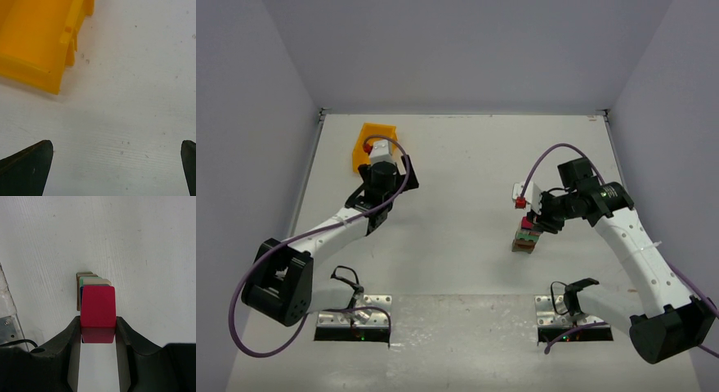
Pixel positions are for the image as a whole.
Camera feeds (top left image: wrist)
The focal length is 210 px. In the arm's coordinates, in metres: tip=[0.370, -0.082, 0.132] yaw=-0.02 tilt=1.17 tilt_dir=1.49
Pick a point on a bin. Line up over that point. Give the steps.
Bin: at (19, 36)
Going straight down, the gripper lands at: (102, 172)
Offset right in the image ≈ -0.123 m
Offset up in the image ≈ 0.178 m
Image right, in the arm's axes = (cos(yaw), sin(yaw)) = (cos(-0.02), sin(-0.02)) = (1.000, -0.020)
Image up, in the arm's axes = (-sin(yaw), cos(yaw)) = (0.020, 1.000)
Move = offset right · image right + offset up · image up = -0.123 · (1.000, -0.020) + 0.178 · (0.020, 1.000) = (-0.119, 0.180) m
New position = tip + move = (0.370, -0.082) + (-0.119, 0.180) = (0.251, 0.098) m
Length of the move = √((-0.119)² + 0.180²) = 0.216 m
Lined up before the move (within 0.02 m)? 0.216 ≥ 0.02, so no
